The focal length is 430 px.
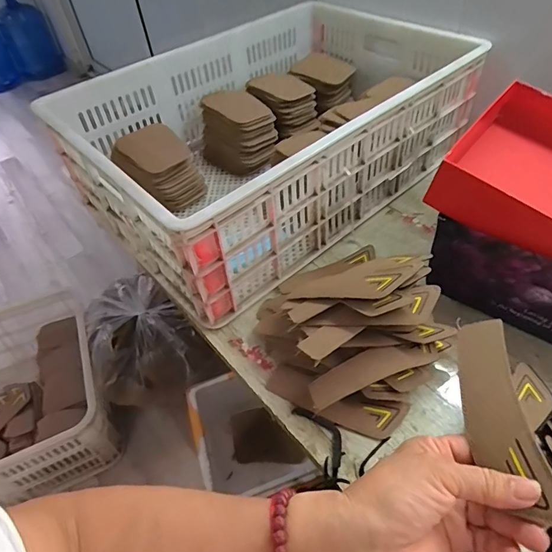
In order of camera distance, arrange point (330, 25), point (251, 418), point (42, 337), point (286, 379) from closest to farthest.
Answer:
1. point (286, 379)
2. point (330, 25)
3. point (251, 418)
4. point (42, 337)

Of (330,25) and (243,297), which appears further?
(330,25)

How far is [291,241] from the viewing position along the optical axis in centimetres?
59.1

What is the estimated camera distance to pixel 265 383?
510 millimetres

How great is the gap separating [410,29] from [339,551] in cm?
81.7

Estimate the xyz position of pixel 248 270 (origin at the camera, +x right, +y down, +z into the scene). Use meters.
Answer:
(-0.035, -0.008, 0.560)

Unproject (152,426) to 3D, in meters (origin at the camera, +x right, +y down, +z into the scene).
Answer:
(-0.300, 0.366, 1.051)

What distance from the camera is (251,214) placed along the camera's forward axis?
0.49 m

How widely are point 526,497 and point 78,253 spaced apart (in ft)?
5.71

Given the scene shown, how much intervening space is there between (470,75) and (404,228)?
11.17 inches

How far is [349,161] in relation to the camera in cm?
58.6

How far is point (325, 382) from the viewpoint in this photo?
0.46 meters

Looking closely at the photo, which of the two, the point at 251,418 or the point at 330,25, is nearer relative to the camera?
the point at 330,25

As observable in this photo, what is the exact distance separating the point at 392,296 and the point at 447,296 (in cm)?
17.1

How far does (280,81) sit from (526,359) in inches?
27.94

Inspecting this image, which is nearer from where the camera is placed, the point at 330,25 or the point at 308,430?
the point at 308,430

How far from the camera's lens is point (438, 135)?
0.71 m

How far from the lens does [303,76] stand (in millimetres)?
898

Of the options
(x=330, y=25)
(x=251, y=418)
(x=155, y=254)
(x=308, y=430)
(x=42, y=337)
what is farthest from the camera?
(x=42, y=337)

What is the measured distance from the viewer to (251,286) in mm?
606

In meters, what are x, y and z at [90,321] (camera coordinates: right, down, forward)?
(-0.450, 0.110, 1.046)

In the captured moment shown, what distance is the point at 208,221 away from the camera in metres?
0.44

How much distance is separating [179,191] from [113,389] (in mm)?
488
